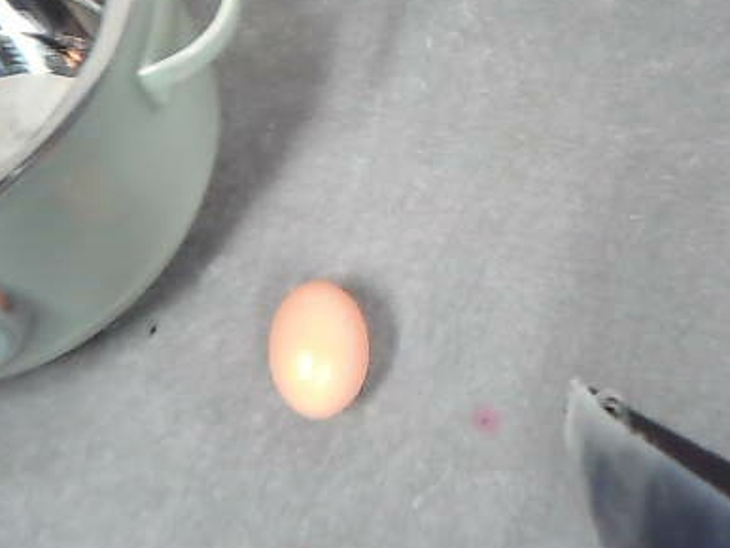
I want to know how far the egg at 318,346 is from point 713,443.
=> 161 millimetres
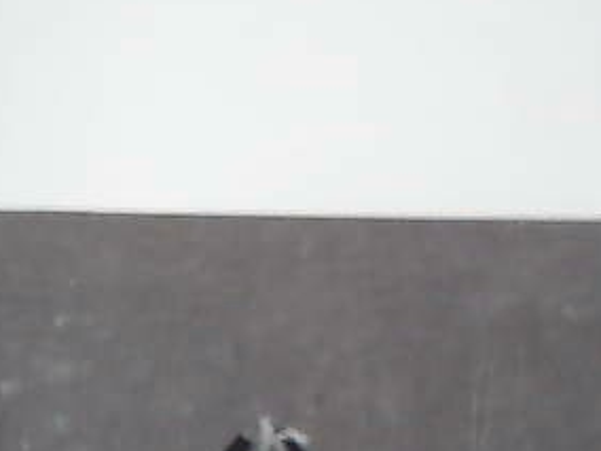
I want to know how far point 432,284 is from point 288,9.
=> 240 millimetres
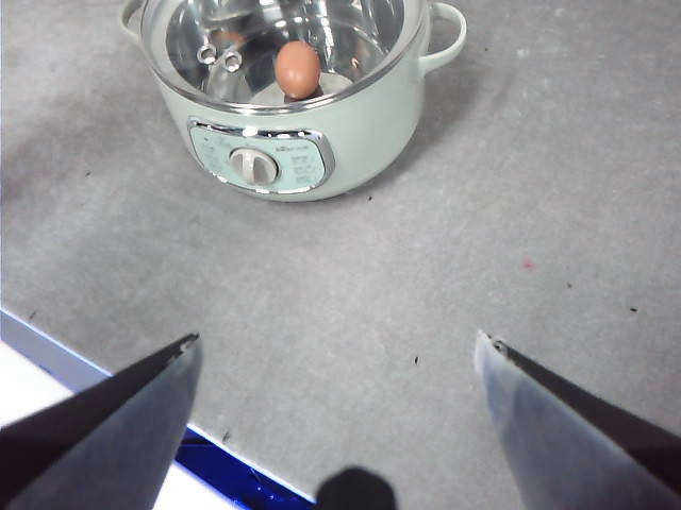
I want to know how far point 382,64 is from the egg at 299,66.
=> 101 millimetres
